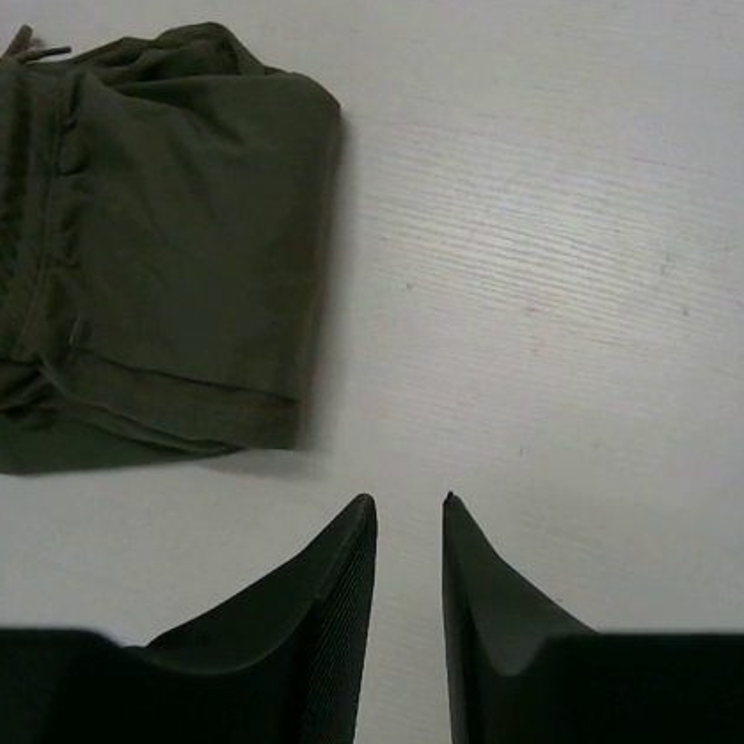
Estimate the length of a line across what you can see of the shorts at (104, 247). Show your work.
Physical span: about 23.6 cm
Edges: (100, 47), (109, 468)
Span in the image = sqrt((109 - 100)^2 + (468 - 47)^2) = 421 px
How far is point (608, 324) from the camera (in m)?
0.356
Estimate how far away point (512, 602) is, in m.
0.090
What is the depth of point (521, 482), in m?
0.361
